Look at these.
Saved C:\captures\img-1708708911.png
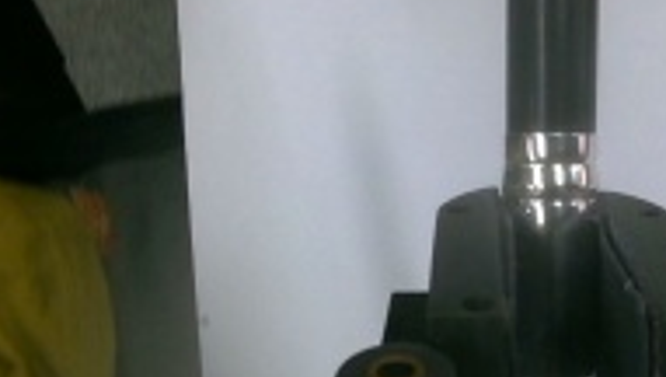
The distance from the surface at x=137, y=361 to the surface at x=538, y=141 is 12 inches.
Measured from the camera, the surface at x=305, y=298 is 10 inches away.
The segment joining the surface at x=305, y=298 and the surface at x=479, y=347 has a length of 7 inches.
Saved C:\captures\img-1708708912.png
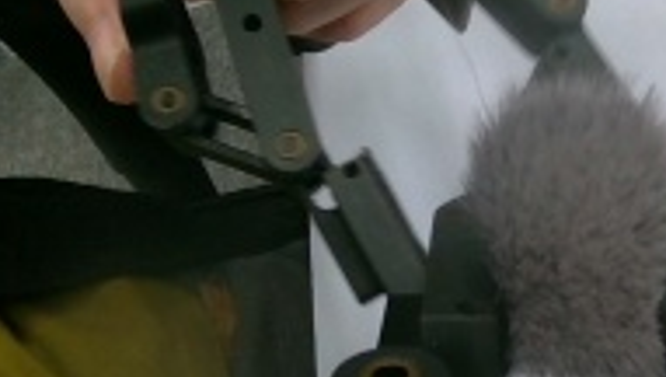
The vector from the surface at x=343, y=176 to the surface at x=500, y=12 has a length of 2 inches.
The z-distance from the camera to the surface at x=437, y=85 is 12 inches.
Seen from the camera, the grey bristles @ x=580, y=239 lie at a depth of 3 inches.
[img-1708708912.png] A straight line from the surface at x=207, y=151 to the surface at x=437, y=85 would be 7 inches long.
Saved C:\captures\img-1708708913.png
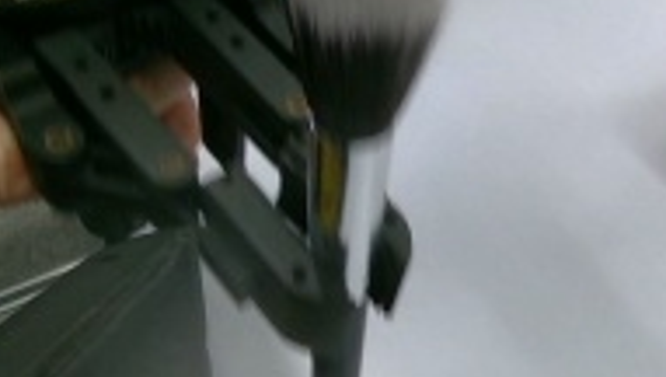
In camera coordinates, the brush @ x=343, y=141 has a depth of 5 inches.
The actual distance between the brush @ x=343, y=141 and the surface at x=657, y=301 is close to 8 inches.
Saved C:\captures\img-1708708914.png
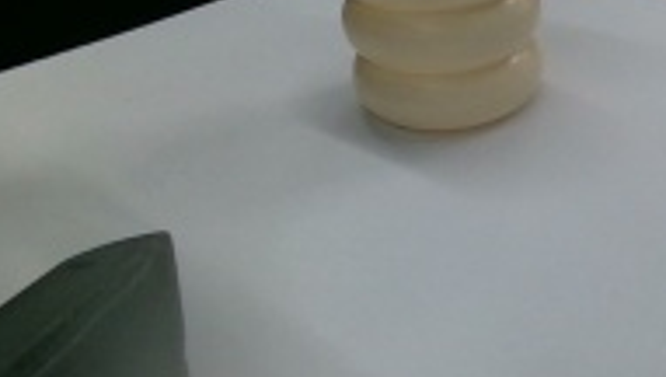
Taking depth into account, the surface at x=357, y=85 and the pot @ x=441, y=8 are 3 inches apart.
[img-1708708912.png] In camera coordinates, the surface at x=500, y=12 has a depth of 6 inches.
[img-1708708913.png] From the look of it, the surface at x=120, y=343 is 3 inches from the camera.
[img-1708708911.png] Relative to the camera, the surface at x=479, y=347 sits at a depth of 3 inches.
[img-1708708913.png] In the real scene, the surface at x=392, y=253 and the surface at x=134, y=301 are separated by 3 inches, point to point.
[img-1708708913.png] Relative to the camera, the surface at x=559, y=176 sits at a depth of 13 inches.
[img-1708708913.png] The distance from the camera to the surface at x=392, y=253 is 6 inches.
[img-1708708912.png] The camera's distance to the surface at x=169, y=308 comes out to 16 inches.
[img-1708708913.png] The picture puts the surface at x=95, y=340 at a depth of 3 inches.
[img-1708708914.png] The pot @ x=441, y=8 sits 14 inches from the camera.
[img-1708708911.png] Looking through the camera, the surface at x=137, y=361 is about 14 inches away.
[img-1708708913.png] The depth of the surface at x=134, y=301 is 3 inches.
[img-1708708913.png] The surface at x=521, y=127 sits 14 inches from the camera.
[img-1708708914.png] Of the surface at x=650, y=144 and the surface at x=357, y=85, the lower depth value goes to the surface at x=650, y=144.
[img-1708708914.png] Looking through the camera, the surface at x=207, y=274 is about 13 inches away.
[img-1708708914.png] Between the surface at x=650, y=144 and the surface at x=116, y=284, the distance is 12 inches.
